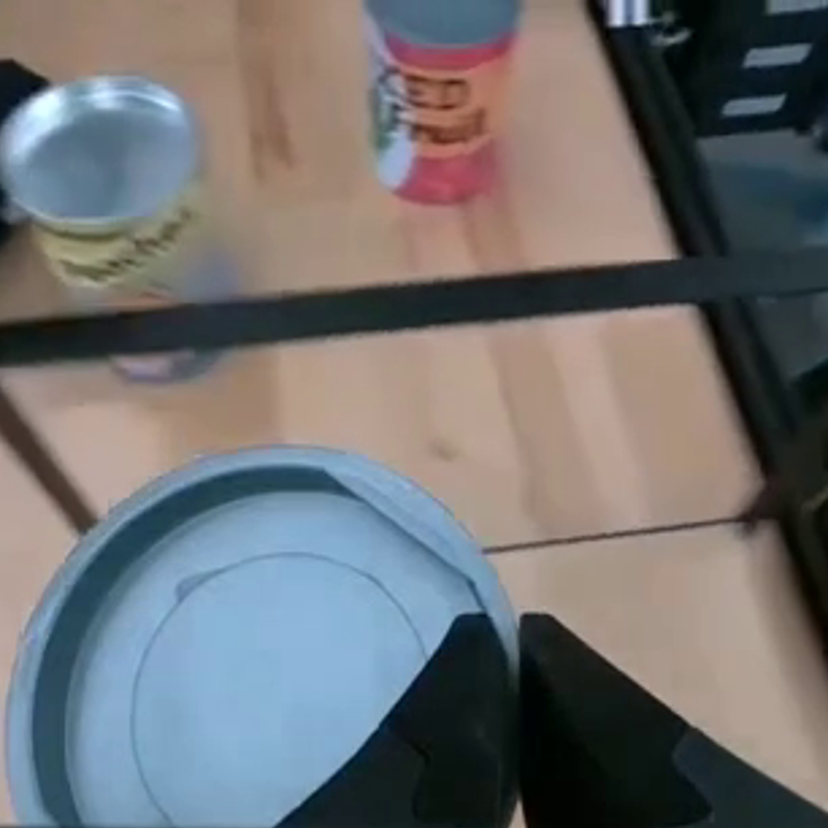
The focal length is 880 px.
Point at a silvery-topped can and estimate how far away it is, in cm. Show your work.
Location: (96, 161)
Opposite edges: (25, 221), (201, 176)
Apparent span = √((201 - 25)² + (221 - 176)²) = 182 px
True span ≈ 5.9 cm
Distance = focal length × true span / apparent span = 880 × 5.9 / 182 = 28.5 cm
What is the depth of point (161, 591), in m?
0.12
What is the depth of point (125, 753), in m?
0.11
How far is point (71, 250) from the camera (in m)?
0.29
